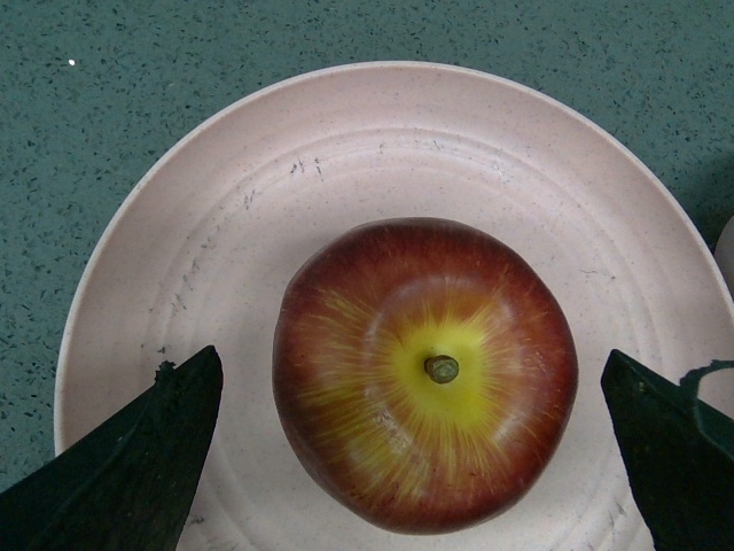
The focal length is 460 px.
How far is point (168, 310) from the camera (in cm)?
16.0
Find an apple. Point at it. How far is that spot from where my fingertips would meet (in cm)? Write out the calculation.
Where the fingertips would meet: at (412, 366), depth ~ 10.2 cm
Apple: at (427, 372), depth ~ 9.8 cm
Ahead = object depth - fingertip depth = 9.8 - 10.2 = -0.4 cm
Right of the fingertips ~ 0.3 cm
Down from the fingertips ~ 0.1 cm
Distance = sqrt(ahead**2 + right**2 + down**2) = sqrt((-0.4)**2 + 0.3**2 + 0.1**2) = 0.5 cm
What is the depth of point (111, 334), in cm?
14.9
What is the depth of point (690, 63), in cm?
22.9
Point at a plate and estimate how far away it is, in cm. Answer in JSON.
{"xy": [333, 149], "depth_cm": 18.2}
